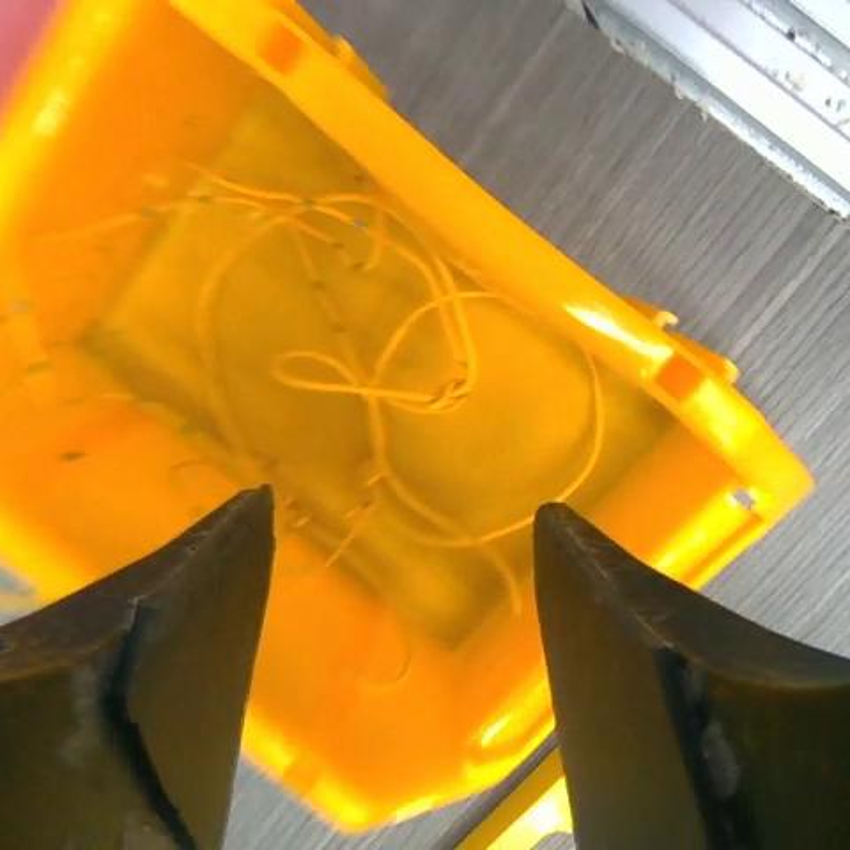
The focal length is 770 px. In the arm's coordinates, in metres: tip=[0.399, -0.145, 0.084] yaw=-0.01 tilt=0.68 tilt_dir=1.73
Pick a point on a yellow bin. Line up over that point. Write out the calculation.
Yellow bin: at (225, 300)
Going straight down, the gripper lands at: (439, 433)
Gap right in the picture ≈ -0.061 m
Gap up in the picture ≈ 0.037 m
Picture right, in the arm's axes = (cos(yaw), sin(yaw)) = (cos(-0.01), sin(-0.01)) = (1.000, -0.010)
Picture up, in the arm's axes = (-sin(yaw), cos(yaw)) = (0.010, 1.000)
Move = gap right × picture right + gap up × picture up = -0.061 × (1.000, -0.010) + 0.037 × (0.010, 1.000) = (-0.061, 0.038) m
New position = tip + move = (0.399, -0.145) + (-0.061, 0.038) = (0.338, -0.107) m
Distance to move = √((-0.061)² + 0.038²) = 0.072 m
Already lined up (within 0.02 m)? 0.072 ≥ 0.02, so no
